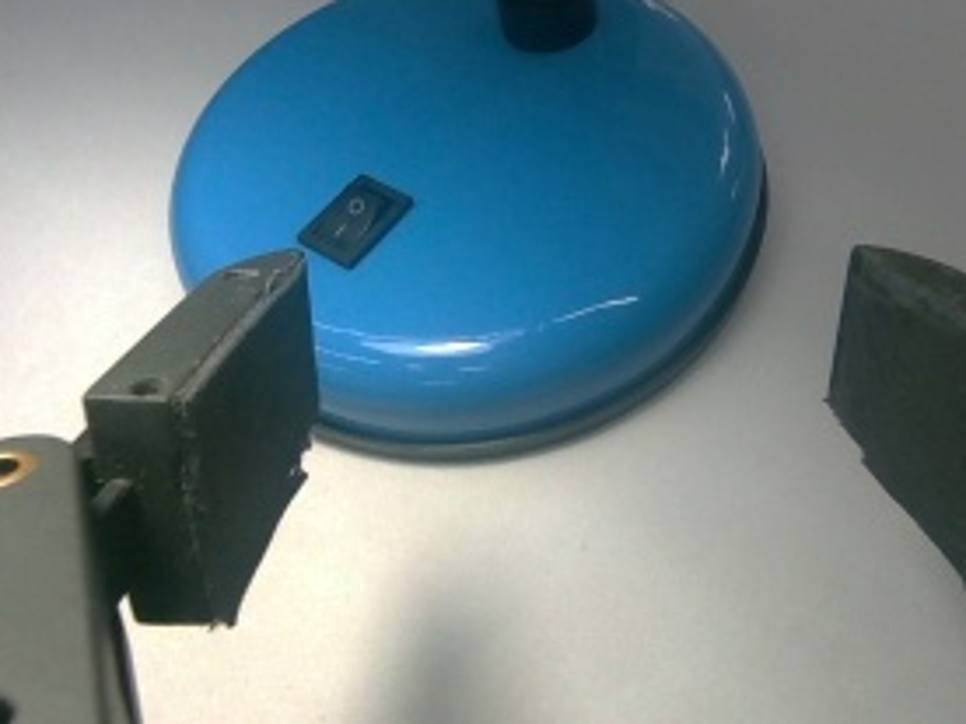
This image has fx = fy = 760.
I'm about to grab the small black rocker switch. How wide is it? That'd be about 2.1 cm.
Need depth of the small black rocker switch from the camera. Looks like 16.0 cm.
